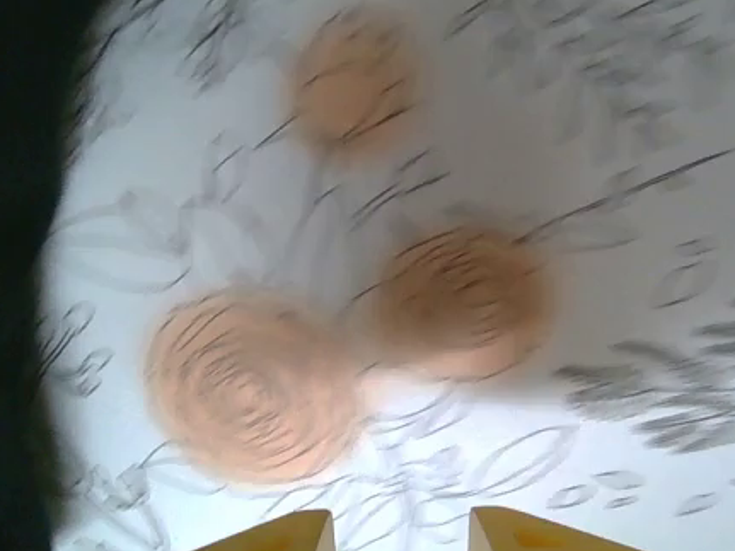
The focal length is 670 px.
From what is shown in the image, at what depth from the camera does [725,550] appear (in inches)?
4.45

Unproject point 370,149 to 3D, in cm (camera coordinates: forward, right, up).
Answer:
(10.3, 0.1, 1.9)

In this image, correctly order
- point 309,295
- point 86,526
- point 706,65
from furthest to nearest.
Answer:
point 86,526 > point 309,295 > point 706,65

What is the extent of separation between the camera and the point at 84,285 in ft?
0.387

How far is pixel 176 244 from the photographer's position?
4.44 inches

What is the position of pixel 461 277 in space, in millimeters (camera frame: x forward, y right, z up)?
(106, 15, 0)

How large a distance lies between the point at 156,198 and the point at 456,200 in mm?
49

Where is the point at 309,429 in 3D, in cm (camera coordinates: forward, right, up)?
(11.9, -1.0, -2.7)

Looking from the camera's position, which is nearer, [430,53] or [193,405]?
[430,53]

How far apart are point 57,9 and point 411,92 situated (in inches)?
2.19

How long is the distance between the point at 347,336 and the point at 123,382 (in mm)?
43

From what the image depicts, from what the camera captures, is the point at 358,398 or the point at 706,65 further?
the point at 358,398

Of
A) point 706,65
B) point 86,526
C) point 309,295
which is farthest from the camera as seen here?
point 86,526

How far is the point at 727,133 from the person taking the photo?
0.306ft

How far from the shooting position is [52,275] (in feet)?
0.388

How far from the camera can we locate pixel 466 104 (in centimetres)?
9.8

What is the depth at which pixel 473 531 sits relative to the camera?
8.6 centimetres

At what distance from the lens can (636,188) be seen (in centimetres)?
9.8

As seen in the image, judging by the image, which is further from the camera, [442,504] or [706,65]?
[442,504]

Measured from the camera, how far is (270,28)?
0.327 ft

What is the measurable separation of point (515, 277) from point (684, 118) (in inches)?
1.32

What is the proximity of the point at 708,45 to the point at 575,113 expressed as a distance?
0.065 feet

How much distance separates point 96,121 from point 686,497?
11.7cm
